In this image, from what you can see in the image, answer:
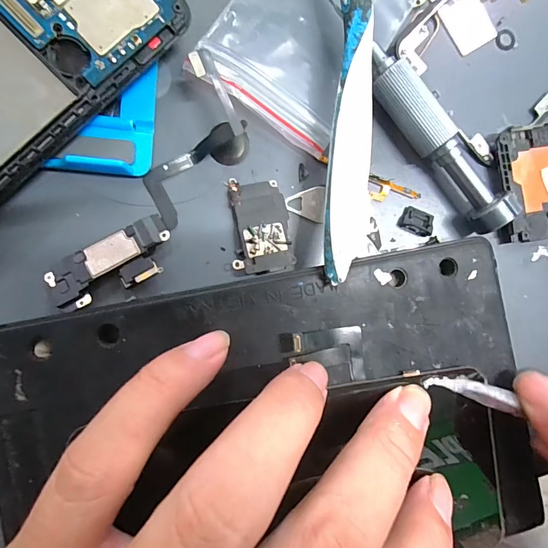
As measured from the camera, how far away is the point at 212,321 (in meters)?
0.12

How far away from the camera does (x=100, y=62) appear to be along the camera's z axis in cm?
11.9

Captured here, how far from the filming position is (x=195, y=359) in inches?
4.02

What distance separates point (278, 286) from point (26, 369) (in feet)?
0.27

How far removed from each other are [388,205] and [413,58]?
5.9cm

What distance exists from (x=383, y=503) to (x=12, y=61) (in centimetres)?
16.7

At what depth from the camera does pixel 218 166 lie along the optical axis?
5.54 inches

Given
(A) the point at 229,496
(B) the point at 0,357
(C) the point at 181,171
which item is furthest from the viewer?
(C) the point at 181,171

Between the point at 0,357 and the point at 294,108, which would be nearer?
the point at 0,357

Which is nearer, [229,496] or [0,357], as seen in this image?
[229,496]

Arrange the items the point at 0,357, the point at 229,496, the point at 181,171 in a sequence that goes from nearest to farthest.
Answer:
the point at 229,496 < the point at 0,357 < the point at 181,171

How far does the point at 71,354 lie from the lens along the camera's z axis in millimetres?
117

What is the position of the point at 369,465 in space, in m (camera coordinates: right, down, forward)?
(0.026, 0.051, 0.099)

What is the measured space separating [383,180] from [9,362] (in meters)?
0.14

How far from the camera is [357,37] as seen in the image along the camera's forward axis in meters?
0.13

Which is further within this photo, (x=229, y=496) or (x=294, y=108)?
(x=294, y=108)

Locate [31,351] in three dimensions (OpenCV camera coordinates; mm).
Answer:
(-75, 24, 114)

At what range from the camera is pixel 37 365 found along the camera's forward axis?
0.376 feet

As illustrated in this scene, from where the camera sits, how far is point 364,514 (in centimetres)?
8.9

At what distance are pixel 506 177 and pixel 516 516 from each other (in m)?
0.13

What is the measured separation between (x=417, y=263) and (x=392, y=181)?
0.04 m

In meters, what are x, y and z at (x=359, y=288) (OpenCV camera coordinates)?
(0.030, 0.005, 0.131)

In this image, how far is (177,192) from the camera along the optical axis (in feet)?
0.45
